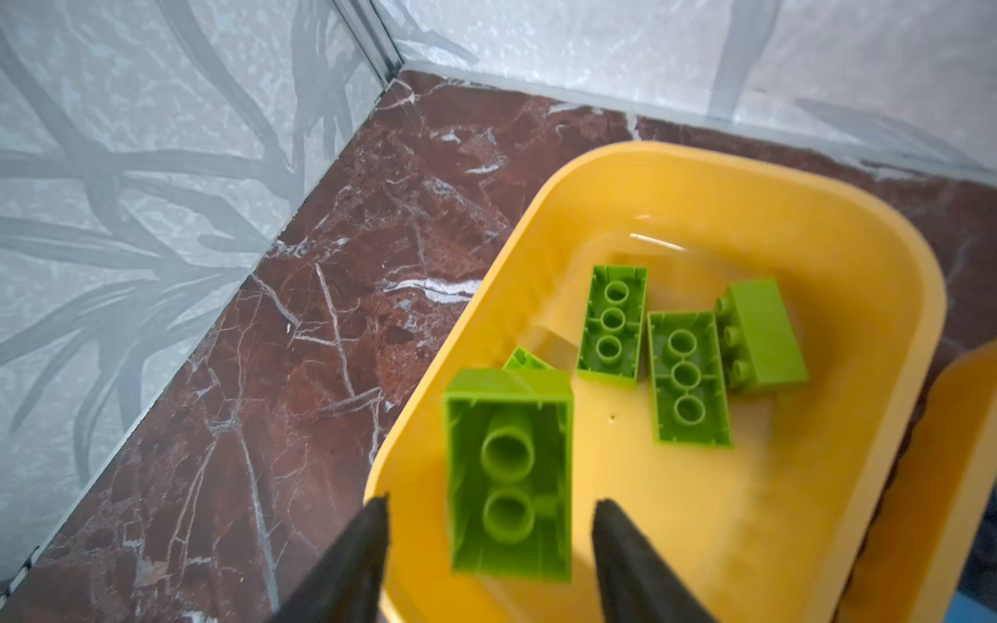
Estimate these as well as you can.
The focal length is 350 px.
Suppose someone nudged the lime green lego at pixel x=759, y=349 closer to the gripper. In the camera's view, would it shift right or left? Left.
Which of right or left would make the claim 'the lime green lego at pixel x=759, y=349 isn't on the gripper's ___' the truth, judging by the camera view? Left.
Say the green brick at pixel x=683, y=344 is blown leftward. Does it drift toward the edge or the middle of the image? The middle.
